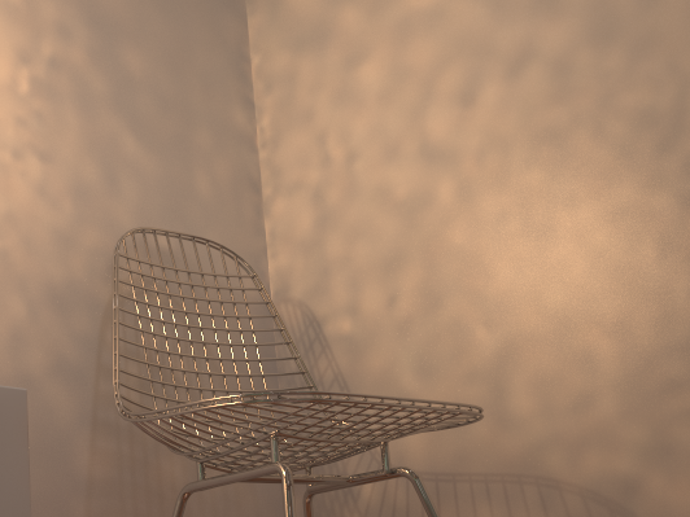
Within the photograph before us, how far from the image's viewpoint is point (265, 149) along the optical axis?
2.56m

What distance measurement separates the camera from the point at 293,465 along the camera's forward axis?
1.91 metres

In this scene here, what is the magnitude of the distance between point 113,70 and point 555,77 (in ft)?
2.75

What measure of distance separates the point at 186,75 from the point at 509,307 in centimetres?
85

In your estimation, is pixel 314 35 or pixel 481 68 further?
pixel 314 35

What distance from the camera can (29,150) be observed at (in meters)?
2.01

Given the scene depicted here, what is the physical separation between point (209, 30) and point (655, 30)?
3.15 ft

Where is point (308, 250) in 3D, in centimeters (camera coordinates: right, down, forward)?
(-8, -2, 243)

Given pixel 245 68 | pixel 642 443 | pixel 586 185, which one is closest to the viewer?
pixel 642 443

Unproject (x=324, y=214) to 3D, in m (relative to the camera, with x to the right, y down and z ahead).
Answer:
(-0.04, -0.09, 2.42)

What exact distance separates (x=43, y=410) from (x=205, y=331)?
1.52 ft

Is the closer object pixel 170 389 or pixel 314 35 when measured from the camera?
pixel 170 389

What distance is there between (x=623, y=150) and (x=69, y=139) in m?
0.99

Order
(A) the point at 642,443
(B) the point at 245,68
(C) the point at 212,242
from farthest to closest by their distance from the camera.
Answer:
(B) the point at 245,68, (C) the point at 212,242, (A) the point at 642,443

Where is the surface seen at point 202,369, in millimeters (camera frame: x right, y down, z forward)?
(-279, 219, 2228)

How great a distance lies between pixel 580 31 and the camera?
2.15 metres

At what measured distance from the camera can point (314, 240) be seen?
2429 mm

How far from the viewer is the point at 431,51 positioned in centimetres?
234

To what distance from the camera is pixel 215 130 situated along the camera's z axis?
247 cm

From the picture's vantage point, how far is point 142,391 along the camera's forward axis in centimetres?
190

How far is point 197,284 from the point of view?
7.03 feet

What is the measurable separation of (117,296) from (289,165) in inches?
26.6
